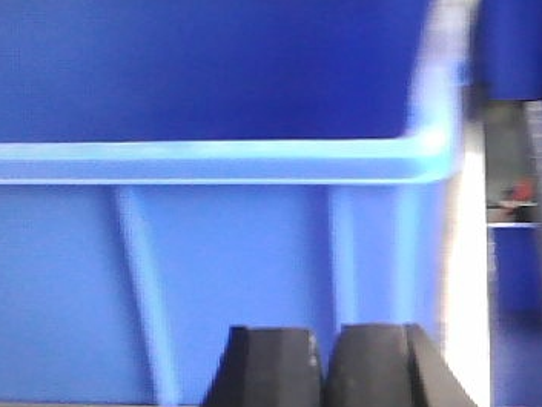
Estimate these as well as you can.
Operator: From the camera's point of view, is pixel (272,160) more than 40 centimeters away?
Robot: No.
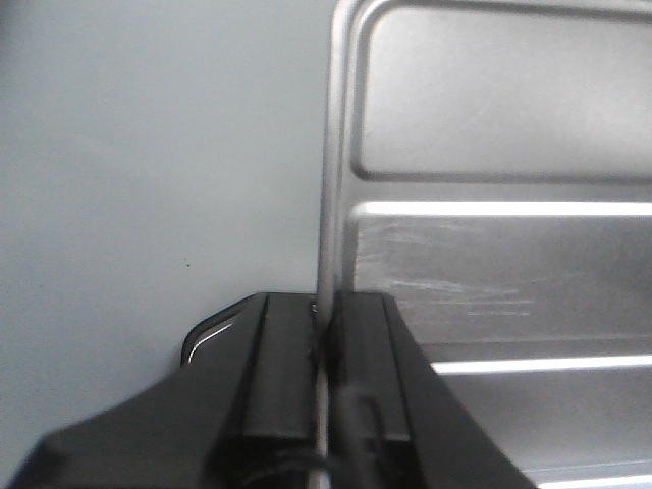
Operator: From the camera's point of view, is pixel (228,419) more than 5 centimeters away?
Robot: Yes.
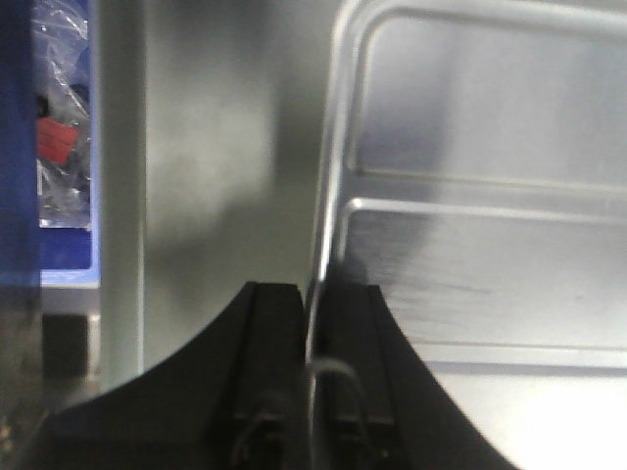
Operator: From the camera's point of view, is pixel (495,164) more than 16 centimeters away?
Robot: No.
